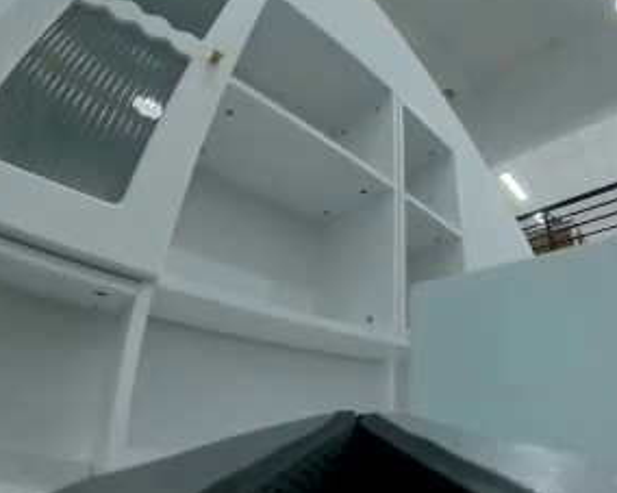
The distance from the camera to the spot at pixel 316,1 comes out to 120.0 centimeters.
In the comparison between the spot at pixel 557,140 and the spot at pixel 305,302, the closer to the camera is the spot at pixel 305,302.
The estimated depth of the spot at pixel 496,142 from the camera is 546.7 centimeters.
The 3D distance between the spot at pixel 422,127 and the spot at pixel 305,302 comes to 58.5 centimeters.
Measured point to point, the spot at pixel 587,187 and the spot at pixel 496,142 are 217.3 centimeters apart.
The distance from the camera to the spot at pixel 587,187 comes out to 512.1 centimeters.
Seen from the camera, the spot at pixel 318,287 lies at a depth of 76.7 centimeters.
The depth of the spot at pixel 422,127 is 86.3 centimeters.
